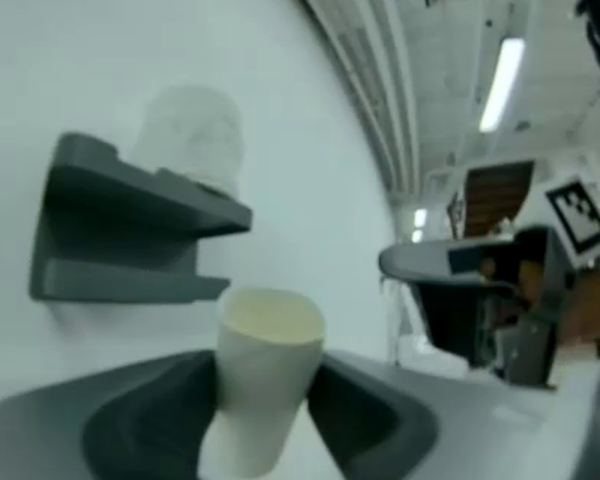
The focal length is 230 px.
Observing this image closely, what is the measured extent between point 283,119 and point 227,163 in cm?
41.3

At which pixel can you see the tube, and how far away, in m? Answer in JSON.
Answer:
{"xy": [265, 373], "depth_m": 0.072}

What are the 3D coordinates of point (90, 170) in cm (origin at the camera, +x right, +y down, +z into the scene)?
(-10.6, -3.6, 8.4)

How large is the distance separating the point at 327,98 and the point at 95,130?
3.454 feet

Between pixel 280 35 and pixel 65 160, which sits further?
pixel 280 35

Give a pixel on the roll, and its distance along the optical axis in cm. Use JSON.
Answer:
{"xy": [190, 142], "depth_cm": 14.9}

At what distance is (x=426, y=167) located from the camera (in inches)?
119.16

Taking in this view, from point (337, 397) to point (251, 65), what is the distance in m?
0.572

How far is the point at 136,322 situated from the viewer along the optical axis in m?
0.172

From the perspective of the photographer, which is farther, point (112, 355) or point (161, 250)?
point (161, 250)

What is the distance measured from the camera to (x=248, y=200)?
14.11 inches

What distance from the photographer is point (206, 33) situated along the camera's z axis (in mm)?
296

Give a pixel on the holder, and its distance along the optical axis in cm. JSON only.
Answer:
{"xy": [115, 238], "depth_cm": 16.2}

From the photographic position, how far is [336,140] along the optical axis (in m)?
0.983

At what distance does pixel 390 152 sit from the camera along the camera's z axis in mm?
2676

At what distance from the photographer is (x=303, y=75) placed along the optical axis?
0.720 m

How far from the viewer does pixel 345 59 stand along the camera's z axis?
50.85 inches

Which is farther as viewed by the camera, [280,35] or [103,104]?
[280,35]

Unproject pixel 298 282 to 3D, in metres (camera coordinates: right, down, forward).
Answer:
(-0.002, 0.090, 0.483)

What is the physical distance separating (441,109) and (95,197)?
2736mm
